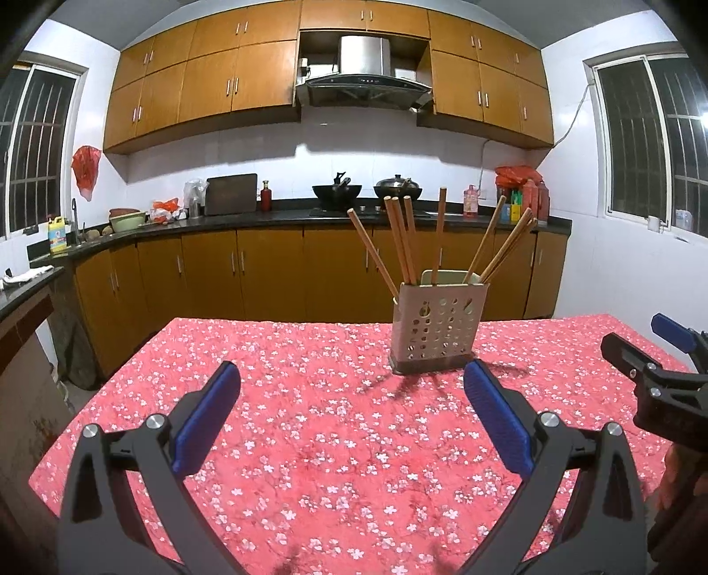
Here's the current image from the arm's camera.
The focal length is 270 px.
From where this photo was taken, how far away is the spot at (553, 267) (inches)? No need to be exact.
65 in.
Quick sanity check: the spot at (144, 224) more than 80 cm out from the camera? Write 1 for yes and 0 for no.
1
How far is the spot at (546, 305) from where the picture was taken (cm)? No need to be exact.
176 cm.
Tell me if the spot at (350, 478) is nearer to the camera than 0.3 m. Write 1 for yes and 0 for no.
1
